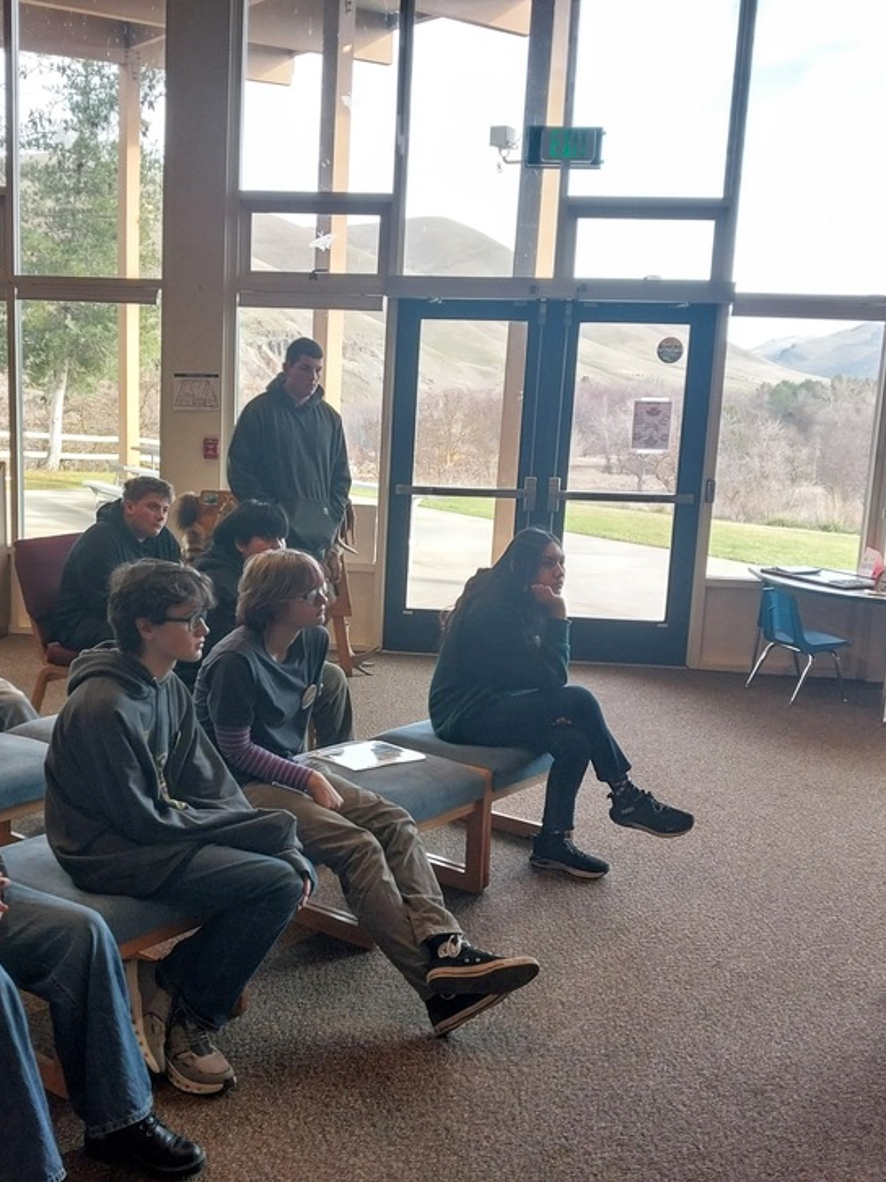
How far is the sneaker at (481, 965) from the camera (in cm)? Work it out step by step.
Edge pixels: (427, 966), (540, 966)
Actual size across the view ≈ 28.2 cm
Apparent size = 540 − 427 = 113 px
Focal length ≈ 1250 px
Depth = focal length × actual size / apparent size = 1250 × 28.2 / 113 = 311.9 cm
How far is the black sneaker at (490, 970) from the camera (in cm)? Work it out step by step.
Edge pixels: (427, 967), (540, 968)
Actual size across the view ≈ 28.5 cm
Apparent size = √((540 − 427)² + (968 − 967)²) = 113 px
Depth = focal length × actual size / apparent size = 1250 × 28.5 / 113 = 315.3 cm
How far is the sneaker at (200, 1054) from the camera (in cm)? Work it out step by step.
Edge pixels: (194, 1019), (194, 1096)
Actual size across the view ≈ 18.2 cm
Apparent size = 1096 − 1019 = 77 px
Depth = focal length × actual size / apparent size = 1250 × 18.2 / 77 = 295.5 cm
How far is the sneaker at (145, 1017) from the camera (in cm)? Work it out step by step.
Edge pixels: (143, 960), (160, 1075)
Actual size across the view ≈ 27.7 cm
Apparent size = √((160 − 143)² + (1075 − 960)²) = 116 px
Depth = focal length × actual size / apparent size = 1250 × 27.7 / 116 = 298.5 cm
